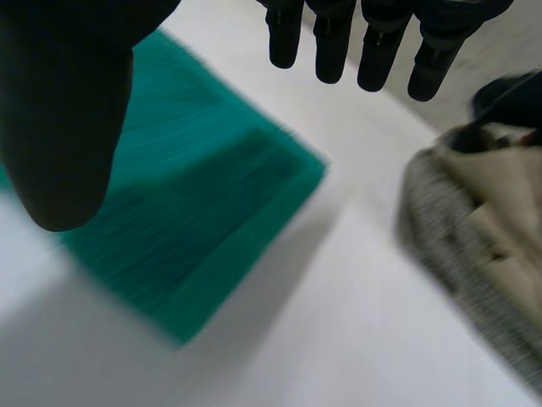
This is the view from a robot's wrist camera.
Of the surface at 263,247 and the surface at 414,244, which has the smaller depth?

surface at 263,247

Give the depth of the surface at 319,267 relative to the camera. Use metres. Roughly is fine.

0.21

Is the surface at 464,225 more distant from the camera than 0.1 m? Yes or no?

yes

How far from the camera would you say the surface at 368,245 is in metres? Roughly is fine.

0.25

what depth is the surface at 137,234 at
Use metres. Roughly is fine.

0.16

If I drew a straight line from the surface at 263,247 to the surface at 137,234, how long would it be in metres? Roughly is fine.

0.07

